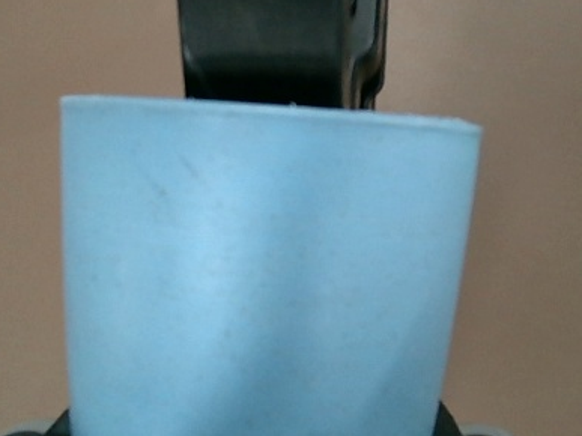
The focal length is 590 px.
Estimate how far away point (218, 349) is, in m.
0.083
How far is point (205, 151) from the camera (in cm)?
7.9
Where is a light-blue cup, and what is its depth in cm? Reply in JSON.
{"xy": [263, 253], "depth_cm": 8.1}
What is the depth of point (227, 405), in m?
0.085
